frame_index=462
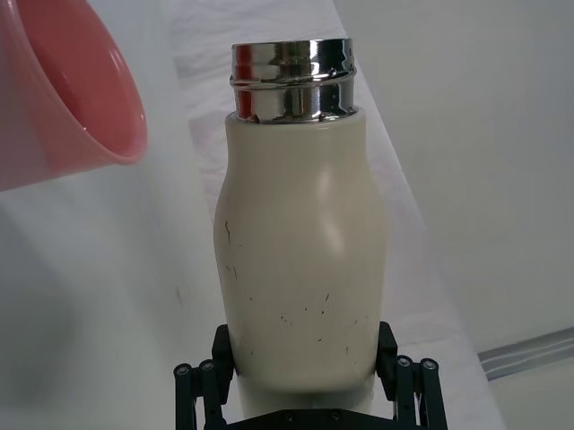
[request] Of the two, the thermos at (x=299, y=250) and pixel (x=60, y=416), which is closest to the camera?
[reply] the thermos at (x=299, y=250)
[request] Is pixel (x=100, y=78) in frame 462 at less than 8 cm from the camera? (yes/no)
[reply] no
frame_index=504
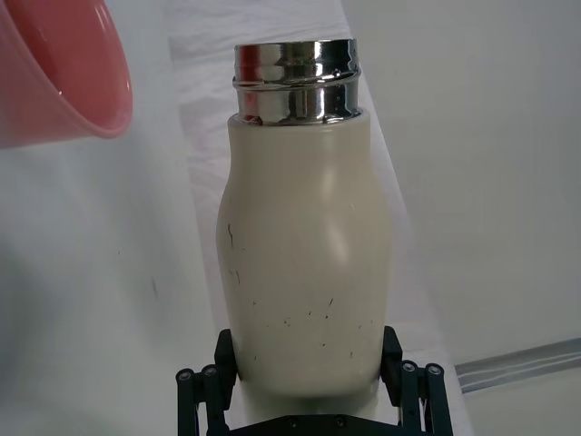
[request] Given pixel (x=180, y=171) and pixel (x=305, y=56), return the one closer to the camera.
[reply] pixel (x=305, y=56)
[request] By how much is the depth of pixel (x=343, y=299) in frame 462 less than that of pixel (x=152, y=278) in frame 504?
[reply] 18.5 cm
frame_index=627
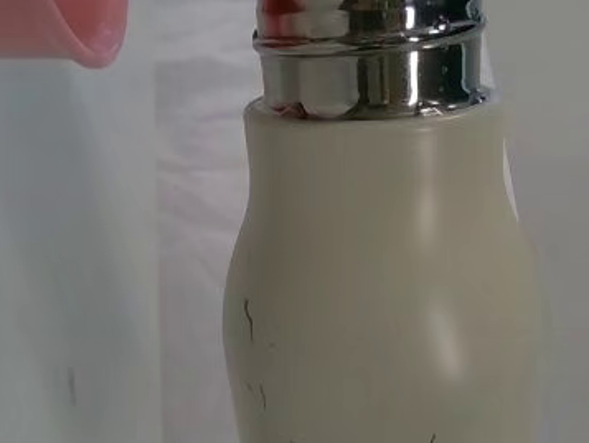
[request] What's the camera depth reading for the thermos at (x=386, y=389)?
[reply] 11.9 cm
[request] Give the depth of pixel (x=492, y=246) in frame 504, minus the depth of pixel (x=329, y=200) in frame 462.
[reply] 60.7 cm
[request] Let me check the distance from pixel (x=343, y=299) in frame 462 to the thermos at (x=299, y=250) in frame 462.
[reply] 2.7 cm
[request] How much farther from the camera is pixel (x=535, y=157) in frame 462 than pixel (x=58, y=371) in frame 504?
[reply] 53.6 cm
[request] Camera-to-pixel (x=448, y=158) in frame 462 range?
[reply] 73.8 cm
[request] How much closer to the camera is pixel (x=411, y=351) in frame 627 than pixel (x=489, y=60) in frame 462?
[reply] 60.1 cm
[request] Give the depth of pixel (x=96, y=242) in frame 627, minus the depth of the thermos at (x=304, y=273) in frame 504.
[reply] 23.9 cm
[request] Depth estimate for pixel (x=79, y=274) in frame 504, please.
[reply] 21.3 cm
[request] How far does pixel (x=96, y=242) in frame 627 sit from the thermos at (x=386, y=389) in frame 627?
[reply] 27.9 cm
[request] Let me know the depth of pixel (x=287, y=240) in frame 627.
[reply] 12.0 cm
